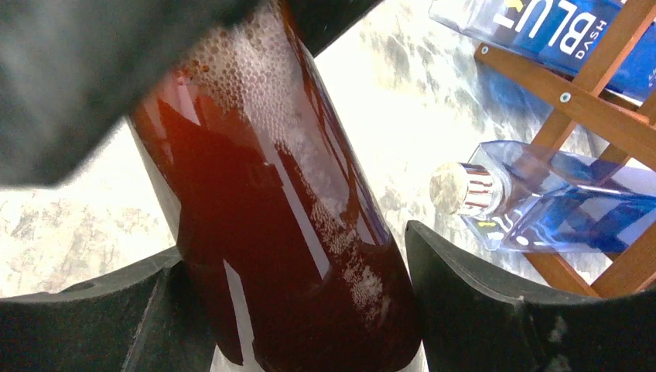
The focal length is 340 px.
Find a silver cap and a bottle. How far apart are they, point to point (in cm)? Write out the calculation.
Silver cap: pixel (466, 189), depth ≈ 19.7 cm
Bottle: pixel (288, 247), depth ≈ 8.0 cm
Gap in the image plane ≈ 8.9 cm
Depth gap = 19.7 − 8.0 = 11.7 cm
Straight-line distance = √(gap in the image plane² + depth gap²) = √(8.9² + 11.7²) = 14.7 cm
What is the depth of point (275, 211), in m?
0.08
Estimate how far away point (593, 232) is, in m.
0.25
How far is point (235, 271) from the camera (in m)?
0.08
